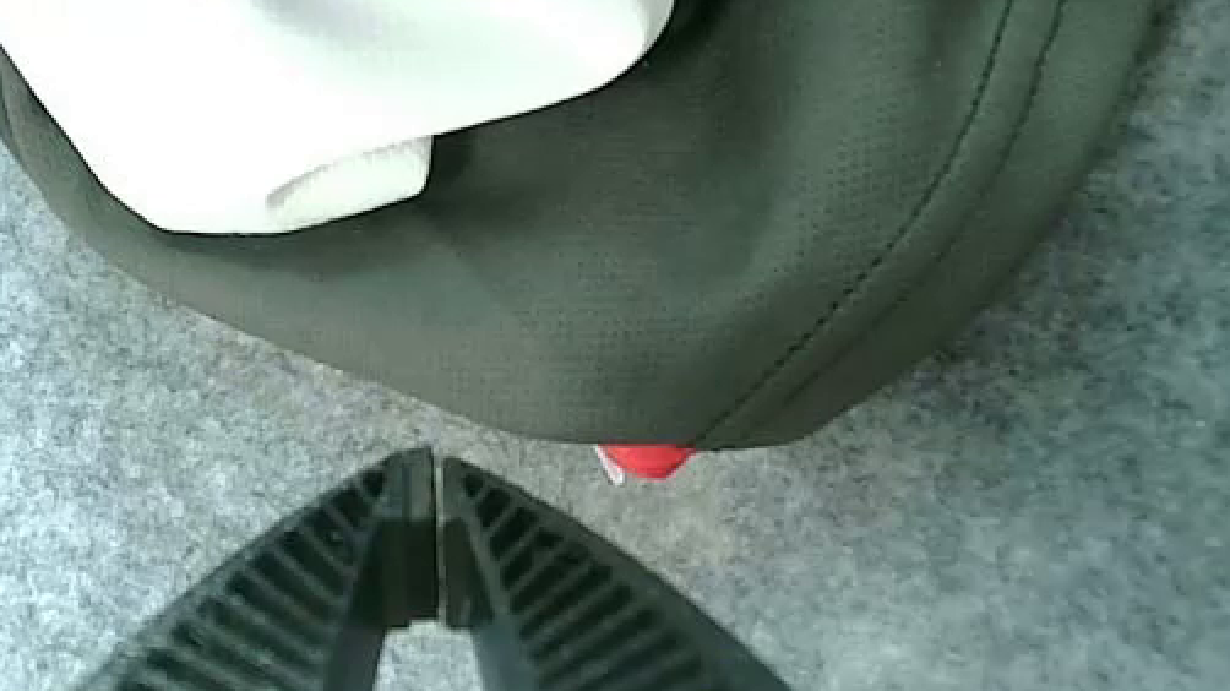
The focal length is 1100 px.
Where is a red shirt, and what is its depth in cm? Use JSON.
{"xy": [648, 461], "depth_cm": 16.6}
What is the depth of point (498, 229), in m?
0.16
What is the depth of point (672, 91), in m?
0.16
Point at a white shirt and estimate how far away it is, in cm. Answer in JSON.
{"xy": [307, 72], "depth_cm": 14.2}
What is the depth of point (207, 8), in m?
0.14
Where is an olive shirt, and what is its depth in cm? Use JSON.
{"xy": [795, 194], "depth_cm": 14.3}
